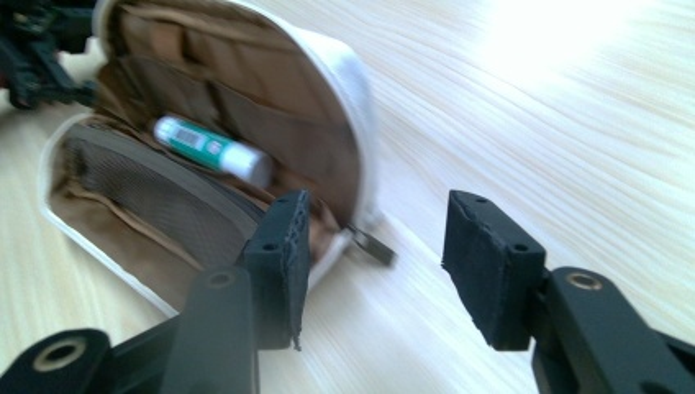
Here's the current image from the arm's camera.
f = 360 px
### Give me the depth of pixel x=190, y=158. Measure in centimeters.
24.8cm

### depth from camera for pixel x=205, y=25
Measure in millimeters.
206mm

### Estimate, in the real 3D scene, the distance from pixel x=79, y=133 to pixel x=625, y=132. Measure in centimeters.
35.6cm

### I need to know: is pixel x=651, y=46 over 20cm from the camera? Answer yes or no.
Yes

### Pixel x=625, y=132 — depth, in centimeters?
22.9cm

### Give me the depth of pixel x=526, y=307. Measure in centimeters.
7.2cm

